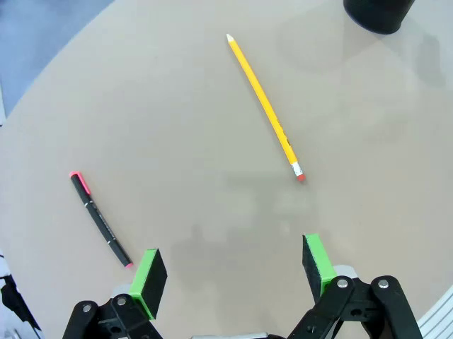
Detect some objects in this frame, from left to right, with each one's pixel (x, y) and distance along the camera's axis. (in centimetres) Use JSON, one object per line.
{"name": "black and pink marker", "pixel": [82, 189], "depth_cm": 27.9}
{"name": "black cup", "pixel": [377, 16], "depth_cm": 21.5}

